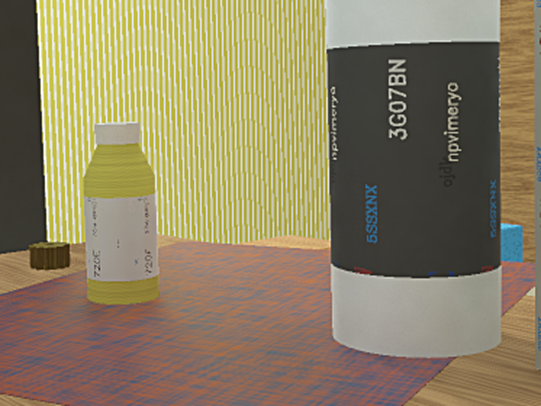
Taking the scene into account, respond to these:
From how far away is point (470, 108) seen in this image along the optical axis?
48.8 centimetres

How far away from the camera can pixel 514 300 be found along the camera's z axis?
24.42 inches

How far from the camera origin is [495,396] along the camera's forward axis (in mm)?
438

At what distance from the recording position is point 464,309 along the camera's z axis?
49.8 centimetres

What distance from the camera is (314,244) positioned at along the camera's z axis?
197.9cm

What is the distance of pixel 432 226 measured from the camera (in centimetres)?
48.9

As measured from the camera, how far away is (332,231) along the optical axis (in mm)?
525

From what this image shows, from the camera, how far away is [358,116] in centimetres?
49.4

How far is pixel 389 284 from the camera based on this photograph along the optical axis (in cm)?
49.6
